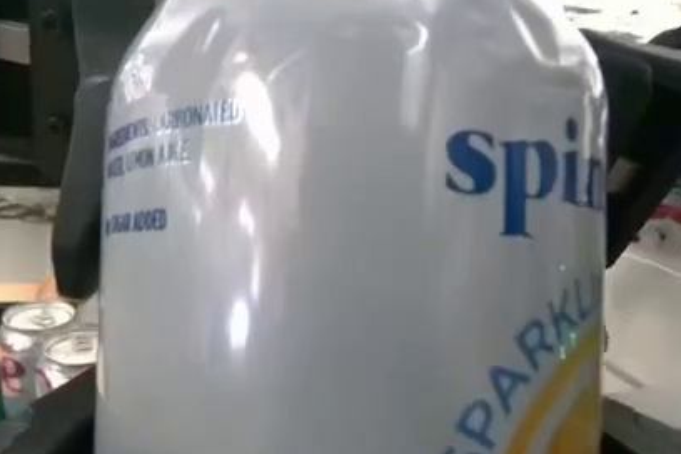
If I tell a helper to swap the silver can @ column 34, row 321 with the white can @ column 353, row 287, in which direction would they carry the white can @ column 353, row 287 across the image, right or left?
left
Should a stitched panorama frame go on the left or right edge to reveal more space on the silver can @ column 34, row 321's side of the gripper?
left
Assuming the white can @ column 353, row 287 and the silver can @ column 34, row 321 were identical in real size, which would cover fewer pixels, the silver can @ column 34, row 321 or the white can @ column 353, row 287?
the silver can
